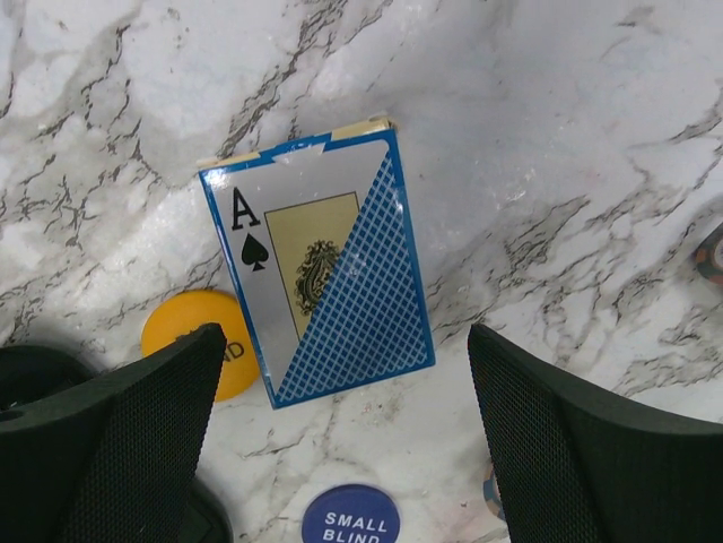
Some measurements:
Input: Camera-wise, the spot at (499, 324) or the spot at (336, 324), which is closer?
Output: spot at (336, 324)
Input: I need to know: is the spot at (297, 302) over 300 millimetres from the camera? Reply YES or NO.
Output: NO
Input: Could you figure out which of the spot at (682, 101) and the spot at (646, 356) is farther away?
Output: spot at (646, 356)
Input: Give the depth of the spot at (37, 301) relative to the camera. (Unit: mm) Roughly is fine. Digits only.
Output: 170
